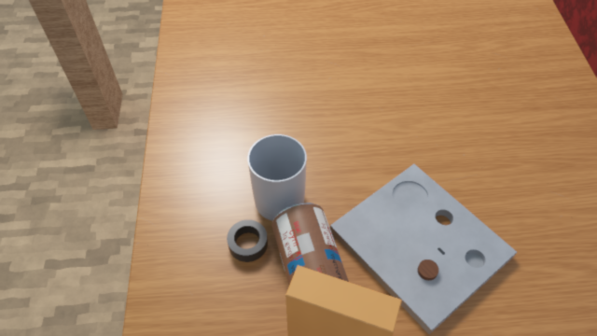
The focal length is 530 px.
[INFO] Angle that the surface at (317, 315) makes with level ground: 90 deg
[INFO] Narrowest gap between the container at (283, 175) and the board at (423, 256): 5 cm
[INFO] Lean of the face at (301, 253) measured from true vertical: 68 deg
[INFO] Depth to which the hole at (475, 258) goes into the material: 1 cm
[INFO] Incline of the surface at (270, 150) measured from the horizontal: 90 deg
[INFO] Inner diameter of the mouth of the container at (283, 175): 7 cm
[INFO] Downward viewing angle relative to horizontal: 54 deg
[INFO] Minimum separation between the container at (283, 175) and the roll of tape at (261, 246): 2 cm
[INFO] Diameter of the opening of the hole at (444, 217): 2 cm
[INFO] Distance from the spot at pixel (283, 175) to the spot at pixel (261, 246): 11 cm
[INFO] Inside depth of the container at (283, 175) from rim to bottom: 9 cm
